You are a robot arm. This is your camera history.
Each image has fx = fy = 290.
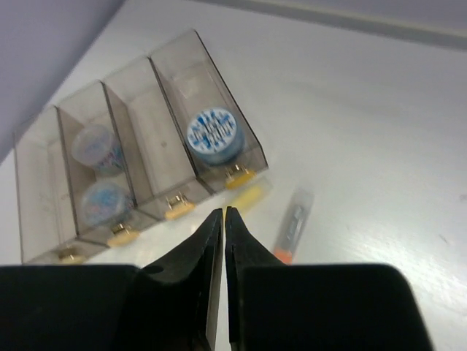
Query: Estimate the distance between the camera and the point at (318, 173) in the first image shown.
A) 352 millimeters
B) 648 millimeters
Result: A
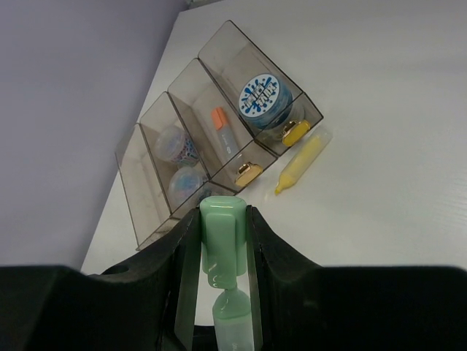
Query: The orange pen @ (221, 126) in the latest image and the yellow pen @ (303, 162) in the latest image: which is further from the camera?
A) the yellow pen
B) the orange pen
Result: B
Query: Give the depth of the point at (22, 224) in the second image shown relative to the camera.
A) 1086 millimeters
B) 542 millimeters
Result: B
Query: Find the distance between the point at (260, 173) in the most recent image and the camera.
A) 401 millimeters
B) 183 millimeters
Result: A
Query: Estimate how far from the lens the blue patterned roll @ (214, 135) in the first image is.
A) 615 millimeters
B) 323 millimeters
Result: B
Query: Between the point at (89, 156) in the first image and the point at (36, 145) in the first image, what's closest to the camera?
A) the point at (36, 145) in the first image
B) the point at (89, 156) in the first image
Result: B
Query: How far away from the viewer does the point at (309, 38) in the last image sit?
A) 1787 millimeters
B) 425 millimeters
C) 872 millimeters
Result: B
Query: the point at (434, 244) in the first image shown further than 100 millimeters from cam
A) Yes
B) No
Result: A
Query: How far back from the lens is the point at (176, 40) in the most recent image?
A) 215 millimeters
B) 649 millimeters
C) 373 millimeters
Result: B
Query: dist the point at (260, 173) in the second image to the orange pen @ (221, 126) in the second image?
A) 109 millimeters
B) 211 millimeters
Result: A
